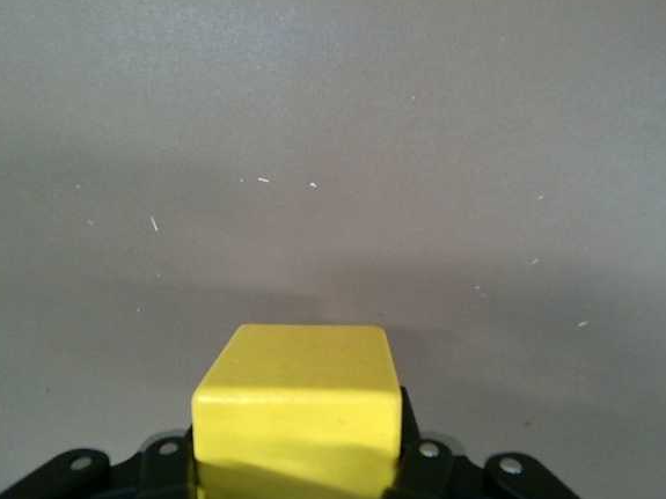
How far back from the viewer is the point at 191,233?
0.201 meters

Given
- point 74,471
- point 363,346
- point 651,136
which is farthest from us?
point 651,136

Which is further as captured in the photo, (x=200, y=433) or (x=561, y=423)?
(x=561, y=423)

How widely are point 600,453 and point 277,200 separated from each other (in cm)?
18.6

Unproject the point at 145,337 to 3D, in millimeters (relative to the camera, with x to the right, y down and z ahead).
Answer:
(-89, 42, 214)

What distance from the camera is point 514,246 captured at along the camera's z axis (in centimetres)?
18.7

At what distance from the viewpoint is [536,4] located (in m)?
0.169

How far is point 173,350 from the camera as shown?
0.701 ft

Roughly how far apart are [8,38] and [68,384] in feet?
0.526

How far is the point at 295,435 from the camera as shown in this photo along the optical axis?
110 mm

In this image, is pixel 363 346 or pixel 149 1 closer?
pixel 363 346

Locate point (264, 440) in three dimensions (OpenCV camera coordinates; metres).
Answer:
(-0.017, 0.047, 0.110)

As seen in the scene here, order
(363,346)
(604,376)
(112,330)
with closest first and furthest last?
(363,346) < (604,376) < (112,330)

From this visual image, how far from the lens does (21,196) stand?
20.6cm

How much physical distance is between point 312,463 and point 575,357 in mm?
139

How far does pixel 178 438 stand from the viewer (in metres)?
0.123

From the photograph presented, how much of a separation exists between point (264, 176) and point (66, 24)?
105 millimetres

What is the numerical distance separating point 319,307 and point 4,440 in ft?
0.596

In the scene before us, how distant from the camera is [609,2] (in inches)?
6.55

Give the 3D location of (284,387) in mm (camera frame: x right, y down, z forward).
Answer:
(-12, 34, 111)

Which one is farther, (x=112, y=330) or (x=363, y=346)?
(x=112, y=330)

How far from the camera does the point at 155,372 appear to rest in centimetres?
21.7

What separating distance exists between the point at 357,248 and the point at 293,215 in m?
0.031
